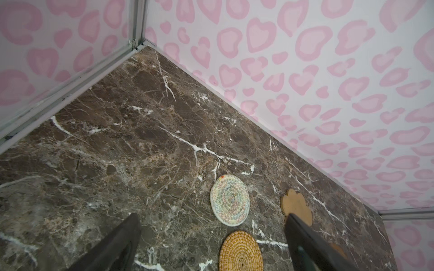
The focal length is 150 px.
**Compute the distance along the gripper's forward axis from the finger tips to the white coaster located at x=229, y=200. Answer in cm.**
18.7 cm

**how much left or right till im lined up with the white coaster located at x=229, y=200
Answer in cm.**
4.6 cm to the right

